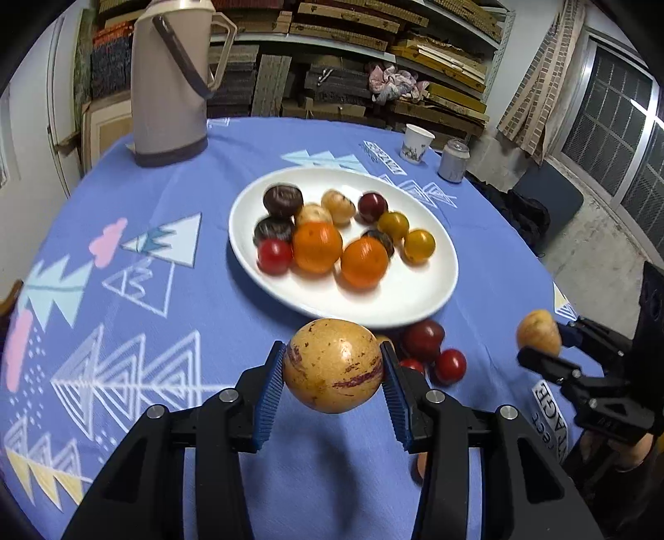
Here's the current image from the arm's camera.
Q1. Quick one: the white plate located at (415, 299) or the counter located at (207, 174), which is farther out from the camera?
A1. the counter

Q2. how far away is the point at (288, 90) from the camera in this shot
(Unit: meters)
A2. approx. 1.404 meters

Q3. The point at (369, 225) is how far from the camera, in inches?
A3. approx. 12.7 inches

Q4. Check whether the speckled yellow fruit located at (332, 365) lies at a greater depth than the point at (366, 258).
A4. no

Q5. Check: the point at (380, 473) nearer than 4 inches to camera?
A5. no

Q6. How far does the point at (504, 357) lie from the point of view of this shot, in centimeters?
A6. approx. 24.0 centimeters

